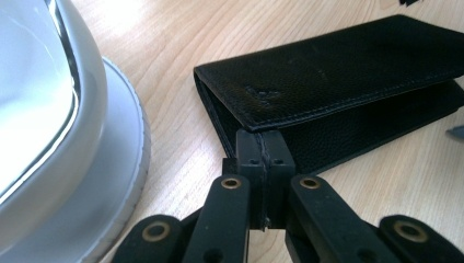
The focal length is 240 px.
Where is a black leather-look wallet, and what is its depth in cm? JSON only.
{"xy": [345, 88], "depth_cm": 11.3}
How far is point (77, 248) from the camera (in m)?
0.114
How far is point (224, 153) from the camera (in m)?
0.155
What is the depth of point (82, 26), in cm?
9.0
